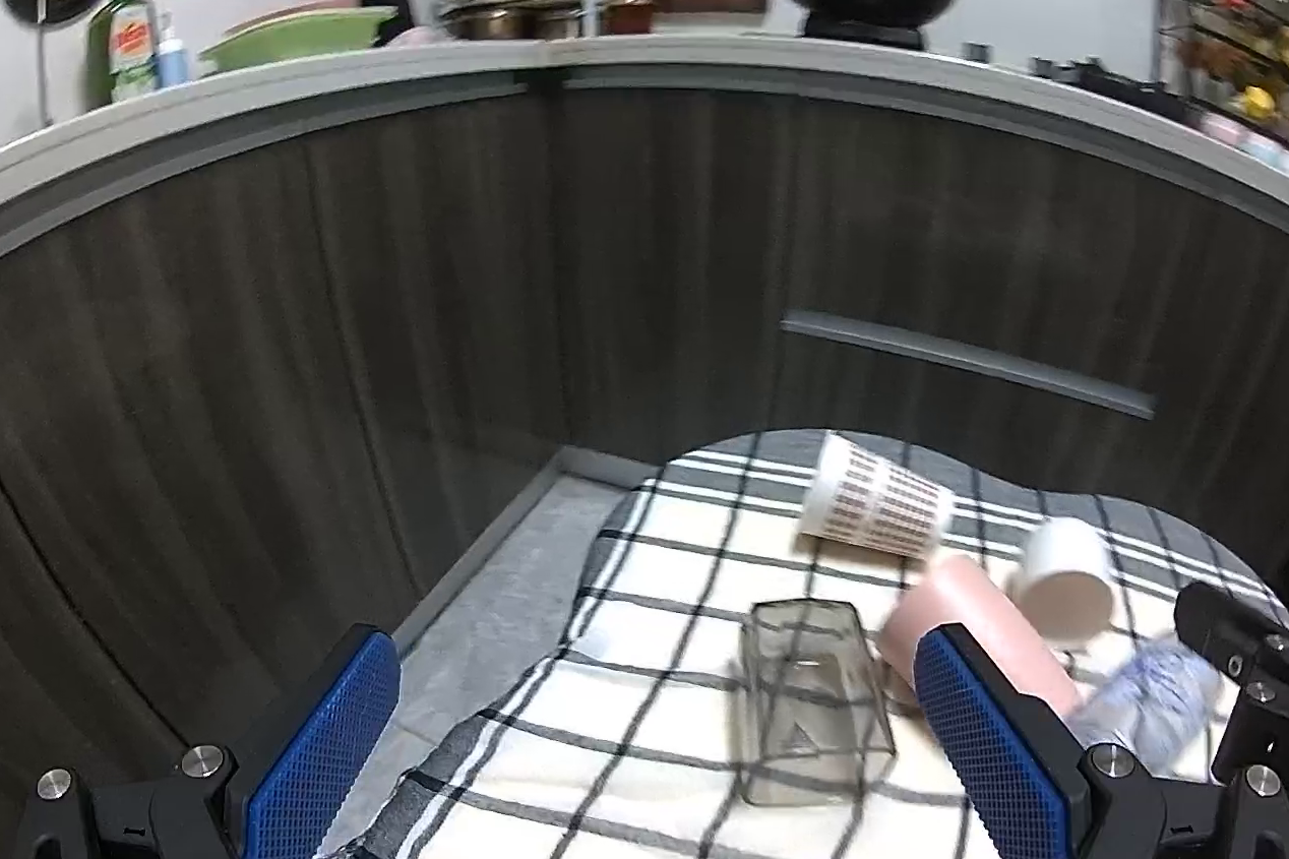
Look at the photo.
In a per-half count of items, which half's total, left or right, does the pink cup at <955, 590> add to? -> right
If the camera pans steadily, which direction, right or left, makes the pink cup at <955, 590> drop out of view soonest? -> left
